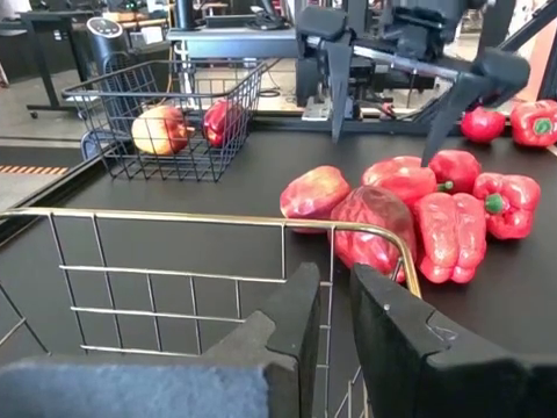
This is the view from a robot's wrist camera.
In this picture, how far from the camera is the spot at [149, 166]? Around 57.9 centimetres.
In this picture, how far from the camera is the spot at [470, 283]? Around 32.3 centimetres.
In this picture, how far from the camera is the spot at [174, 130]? Around 56.8 centimetres.
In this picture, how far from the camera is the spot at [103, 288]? Around 34.1 centimetres.
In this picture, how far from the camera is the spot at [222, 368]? Around 3.4 centimetres.
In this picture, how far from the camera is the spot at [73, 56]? Around 367.3 centimetres.
